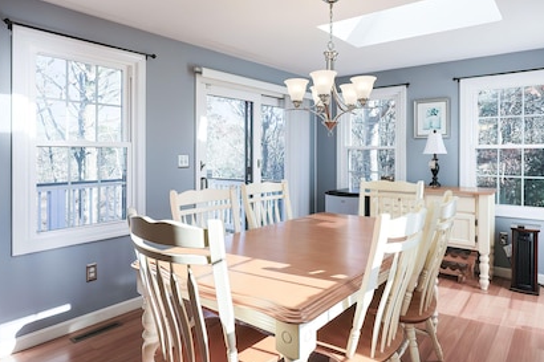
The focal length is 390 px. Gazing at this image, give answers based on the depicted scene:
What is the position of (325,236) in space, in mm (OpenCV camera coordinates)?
(330, 336, 2435)

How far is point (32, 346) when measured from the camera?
2748 millimetres

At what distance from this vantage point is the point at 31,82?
264 cm

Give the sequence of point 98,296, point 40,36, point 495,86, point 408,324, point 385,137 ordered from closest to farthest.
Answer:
point 408,324 → point 40,36 → point 98,296 → point 495,86 → point 385,137

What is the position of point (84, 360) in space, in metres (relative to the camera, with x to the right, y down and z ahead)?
(-1.17, 1.11, 2.56)

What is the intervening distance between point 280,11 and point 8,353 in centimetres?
295

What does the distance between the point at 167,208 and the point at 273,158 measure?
5.92 ft

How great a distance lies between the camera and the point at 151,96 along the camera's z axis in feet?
11.0

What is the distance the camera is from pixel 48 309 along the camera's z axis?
2.83m

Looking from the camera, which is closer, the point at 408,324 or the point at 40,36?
the point at 408,324

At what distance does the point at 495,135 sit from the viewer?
4155mm

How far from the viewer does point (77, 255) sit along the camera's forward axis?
2987mm

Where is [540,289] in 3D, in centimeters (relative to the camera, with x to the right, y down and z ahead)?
(255, 102, 377)

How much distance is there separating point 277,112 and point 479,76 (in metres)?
2.33

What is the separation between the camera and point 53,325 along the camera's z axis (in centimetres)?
286

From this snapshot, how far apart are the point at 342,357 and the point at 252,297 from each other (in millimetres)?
517

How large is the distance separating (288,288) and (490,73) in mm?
3717

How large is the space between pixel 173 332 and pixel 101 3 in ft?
7.68

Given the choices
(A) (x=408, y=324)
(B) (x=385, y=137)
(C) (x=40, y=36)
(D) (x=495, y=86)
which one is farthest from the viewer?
(B) (x=385, y=137)

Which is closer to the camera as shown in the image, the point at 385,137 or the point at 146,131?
the point at 146,131

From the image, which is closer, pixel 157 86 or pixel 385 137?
pixel 157 86

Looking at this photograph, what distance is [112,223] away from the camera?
126 inches

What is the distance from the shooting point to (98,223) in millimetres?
3149
